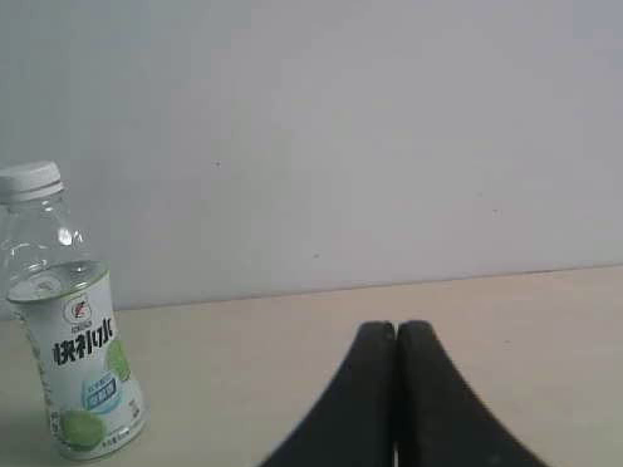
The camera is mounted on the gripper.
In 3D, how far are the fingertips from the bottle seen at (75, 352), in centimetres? 41.2 centimetres
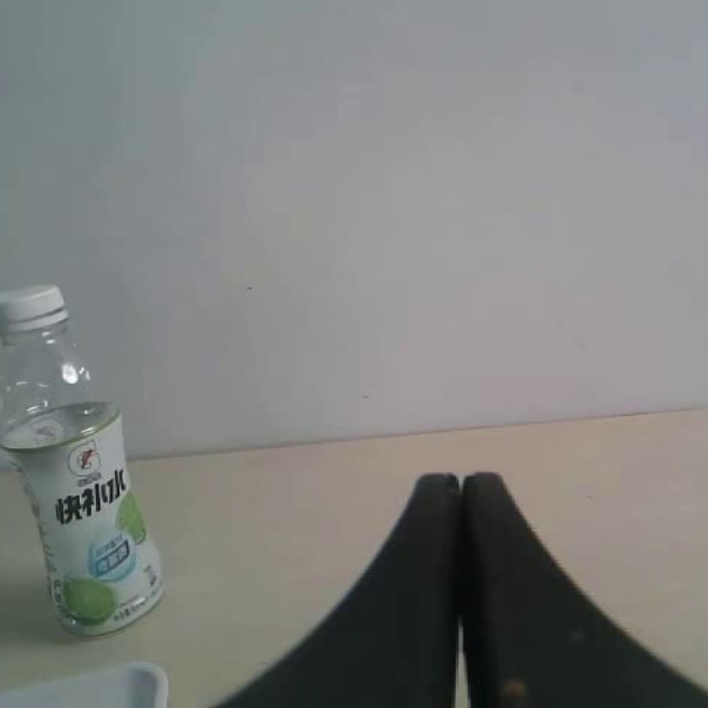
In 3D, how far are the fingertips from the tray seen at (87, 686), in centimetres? 41.0 centimetres
